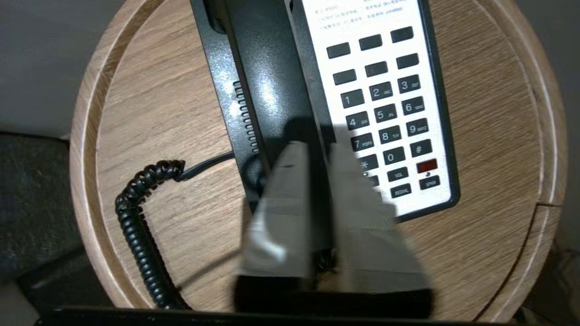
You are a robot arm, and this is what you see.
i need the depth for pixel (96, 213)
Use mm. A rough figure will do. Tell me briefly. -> Somewhere near 236 millimetres.
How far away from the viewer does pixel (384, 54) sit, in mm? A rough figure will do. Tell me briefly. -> Close to 198 millimetres.
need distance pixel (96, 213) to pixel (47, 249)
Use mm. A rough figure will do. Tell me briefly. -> Close to 406 millimetres.
